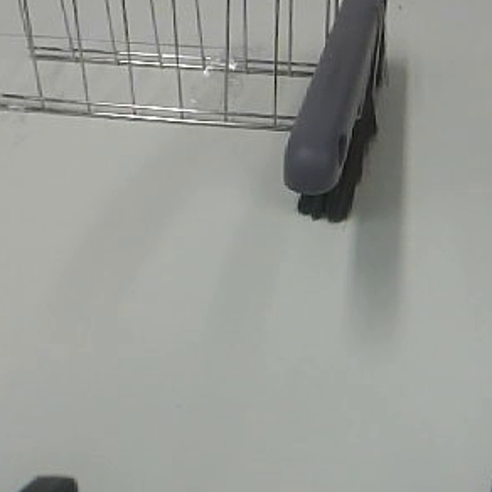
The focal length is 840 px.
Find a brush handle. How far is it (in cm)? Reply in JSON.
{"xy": [337, 103], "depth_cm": 42.6}
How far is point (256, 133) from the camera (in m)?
0.647
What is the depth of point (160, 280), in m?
0.530
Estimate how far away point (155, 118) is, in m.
0.658
